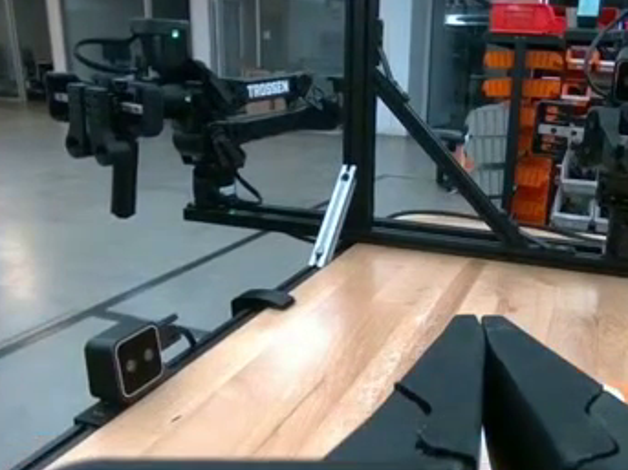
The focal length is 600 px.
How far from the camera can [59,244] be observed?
11.142ft

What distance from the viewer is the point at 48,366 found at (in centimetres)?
214.0

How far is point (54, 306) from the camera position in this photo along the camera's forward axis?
2.62 metres

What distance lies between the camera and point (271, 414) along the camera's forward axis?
17.30 inches

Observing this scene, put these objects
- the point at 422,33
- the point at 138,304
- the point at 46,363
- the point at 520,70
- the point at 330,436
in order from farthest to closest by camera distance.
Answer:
1. the point at 422,33
2. the point at 138,304
3. the point at 520,70
4. the point at 46,363
5. the point at 330,436

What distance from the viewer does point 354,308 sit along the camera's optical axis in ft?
2.02

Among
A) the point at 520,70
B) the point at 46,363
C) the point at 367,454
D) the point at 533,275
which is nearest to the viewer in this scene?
the point at 367,454

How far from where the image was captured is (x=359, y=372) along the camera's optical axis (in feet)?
1.61

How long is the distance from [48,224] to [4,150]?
2257mm

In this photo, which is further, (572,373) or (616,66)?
(616,66)

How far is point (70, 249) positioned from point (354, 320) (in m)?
3.00

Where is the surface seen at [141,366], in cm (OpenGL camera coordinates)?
(-12.3, -9.7, -46.0)

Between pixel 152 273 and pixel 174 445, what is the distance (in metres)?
2.64

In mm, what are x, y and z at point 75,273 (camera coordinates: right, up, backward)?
(-1087, -181, -2986)

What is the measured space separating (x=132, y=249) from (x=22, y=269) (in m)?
0.50

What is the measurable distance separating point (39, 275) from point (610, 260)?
9.166ft

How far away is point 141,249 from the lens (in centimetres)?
329.6

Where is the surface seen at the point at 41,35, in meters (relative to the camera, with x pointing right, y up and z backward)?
(-2.242, 1.674, -5.402)

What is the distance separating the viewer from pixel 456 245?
2.534 ft

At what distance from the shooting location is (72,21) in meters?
5.33

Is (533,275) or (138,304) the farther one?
(138,304)

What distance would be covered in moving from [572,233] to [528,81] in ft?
5.99

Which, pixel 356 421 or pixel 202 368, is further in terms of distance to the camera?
pixel 202 368
